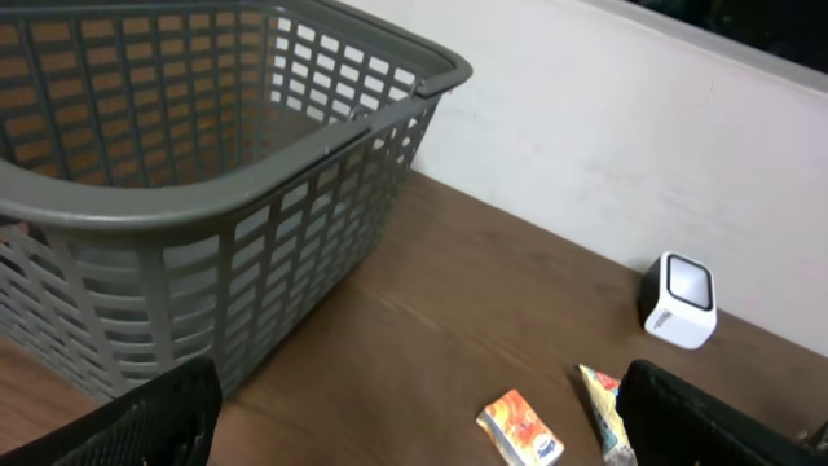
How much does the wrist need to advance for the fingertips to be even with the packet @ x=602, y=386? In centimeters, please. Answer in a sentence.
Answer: The along-axis distance from the fingertips to the packet @ x=602, y=386 works out to 26.5 centimeters.
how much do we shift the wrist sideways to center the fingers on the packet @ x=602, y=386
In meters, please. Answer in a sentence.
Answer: The lateral shift required before the jaws line up with the packet @ x=602, y=386 is 0.201 meters to the right.
